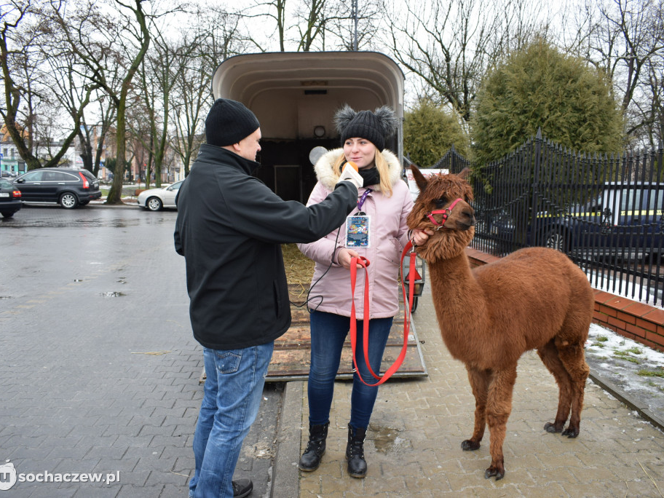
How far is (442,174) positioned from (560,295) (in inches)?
49.9

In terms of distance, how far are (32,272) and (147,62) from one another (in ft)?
86.7

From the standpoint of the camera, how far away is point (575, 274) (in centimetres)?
330

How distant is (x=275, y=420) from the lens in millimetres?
3899

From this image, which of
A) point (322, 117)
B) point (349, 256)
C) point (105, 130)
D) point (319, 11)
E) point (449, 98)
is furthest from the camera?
point (105, 130)

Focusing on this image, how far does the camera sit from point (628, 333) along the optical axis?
5.26 m

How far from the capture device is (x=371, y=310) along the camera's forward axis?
9.39 ft

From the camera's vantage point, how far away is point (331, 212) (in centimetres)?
231

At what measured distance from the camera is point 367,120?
281 cm

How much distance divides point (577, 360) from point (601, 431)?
0.63m

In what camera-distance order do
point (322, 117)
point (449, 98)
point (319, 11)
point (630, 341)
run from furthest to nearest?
1. point (449, 98)
2. point (319, 11)
3. point (322, 117)
4. point (630, 341)

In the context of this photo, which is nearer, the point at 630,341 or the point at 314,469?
the point at 314,469

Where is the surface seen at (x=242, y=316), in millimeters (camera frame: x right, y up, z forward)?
(-431, -327, 2300)

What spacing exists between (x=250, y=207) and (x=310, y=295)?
0.99 m

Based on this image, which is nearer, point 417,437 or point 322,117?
point 417,437

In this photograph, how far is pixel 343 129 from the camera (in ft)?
9.58

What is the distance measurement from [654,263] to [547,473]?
888 cm

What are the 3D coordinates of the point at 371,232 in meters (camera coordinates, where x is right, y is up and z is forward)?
(0.24, 0.10, 2.87)

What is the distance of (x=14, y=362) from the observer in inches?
195

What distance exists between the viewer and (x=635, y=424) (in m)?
3.51

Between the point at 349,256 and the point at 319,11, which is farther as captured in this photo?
the point at 319,11

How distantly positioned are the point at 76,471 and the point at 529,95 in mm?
9489

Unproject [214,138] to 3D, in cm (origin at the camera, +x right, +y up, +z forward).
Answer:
(-57, 54, 230)
